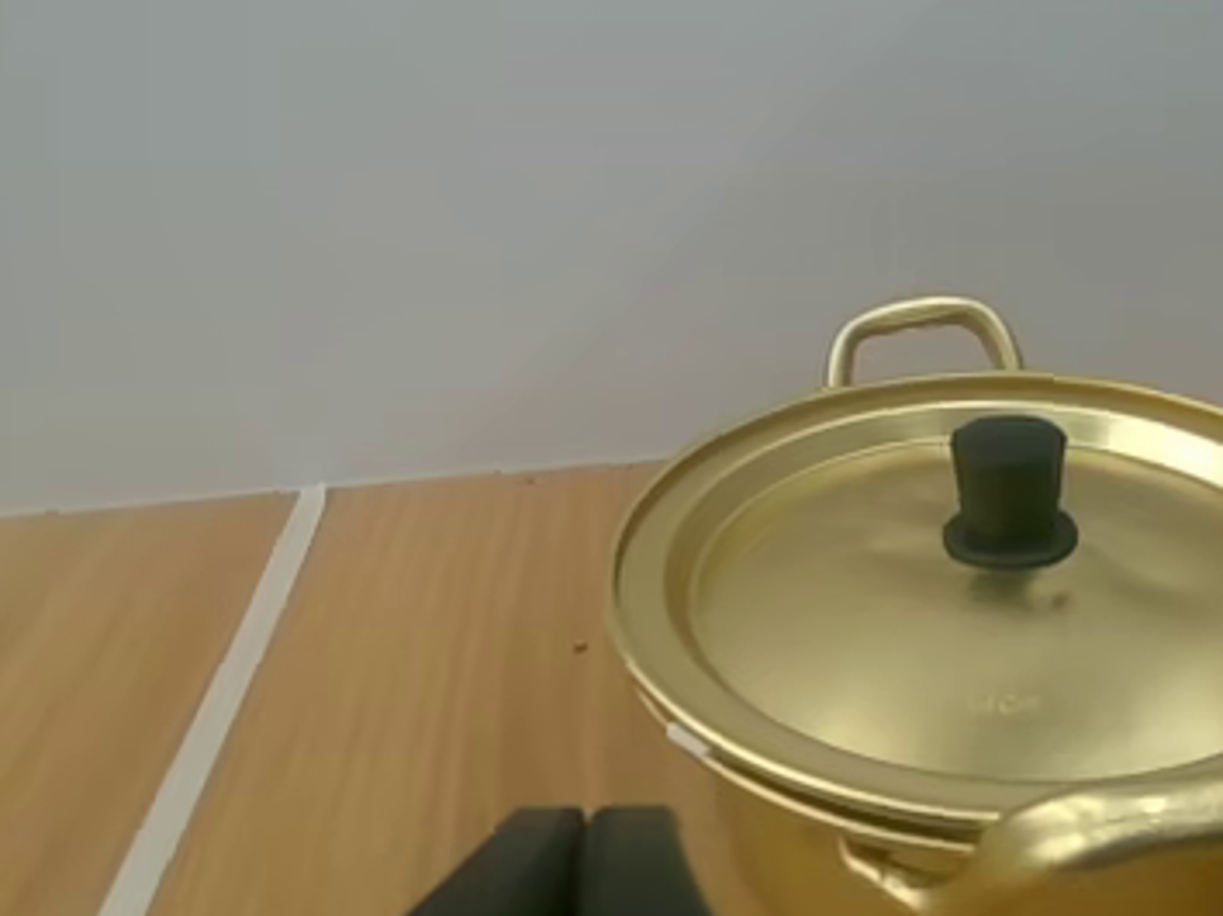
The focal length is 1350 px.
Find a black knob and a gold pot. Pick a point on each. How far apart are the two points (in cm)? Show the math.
Black knob: pixel (1010, 458), depth ~ 26.3 cm
Gold pot: pixel (1034, 658), depth ~ 25.1 cm
Offset in the image plane ~ 3.8 cm
Depth offset = 26.3 - 25.1 = 1.2 cm
Straight-line distance = sqrt(offset in the image plane**2 + depth offset**2) = sqrt(3.8**2 + 1.2**2) = 4.0 cm
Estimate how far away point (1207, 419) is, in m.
0.327
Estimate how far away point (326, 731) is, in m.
0.371
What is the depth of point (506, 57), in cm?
42.1
